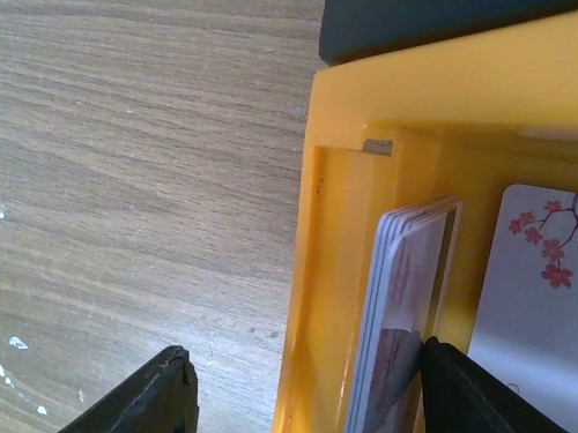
| camera-to-surface at (280, 329) distance | 13 centimetres |
| distance camera to the surface at (219, 147) | 13 centimetres |
| the surface at (401, 47) z distance from camera | 7 centimetres |
| camera range to the surface at (185, 368) | 9 centimetres |
| true distance the surface at (185, 368) to the surface at (101, 179) | 8 centimetres |
